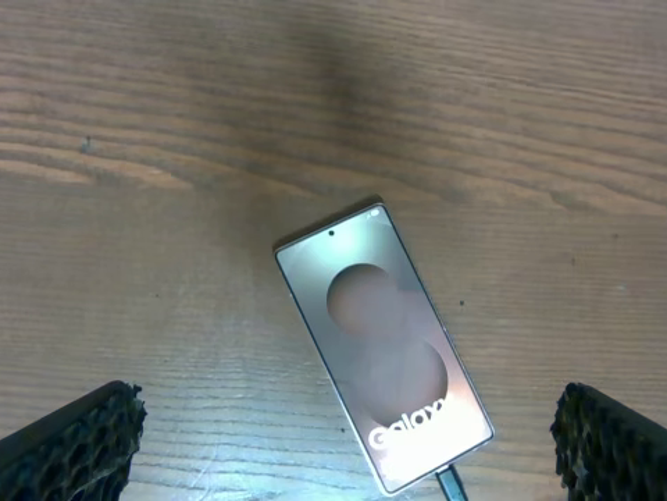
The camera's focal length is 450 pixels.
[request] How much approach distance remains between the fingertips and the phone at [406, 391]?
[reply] About 5.4 inches
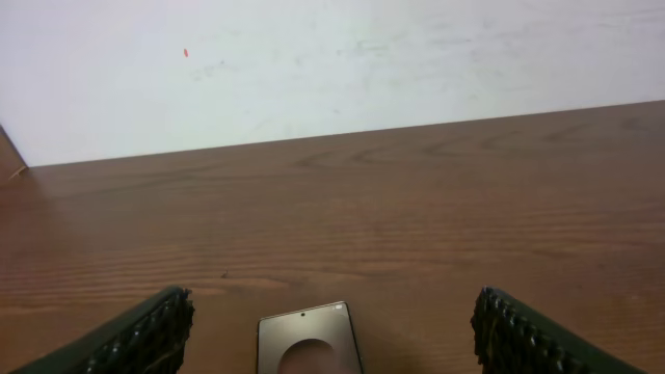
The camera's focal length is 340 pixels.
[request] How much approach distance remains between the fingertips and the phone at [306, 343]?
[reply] About 4.2 inches
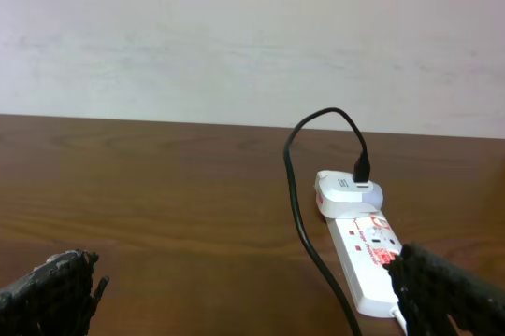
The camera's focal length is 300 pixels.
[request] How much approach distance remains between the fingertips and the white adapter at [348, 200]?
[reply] About 8.5 inches
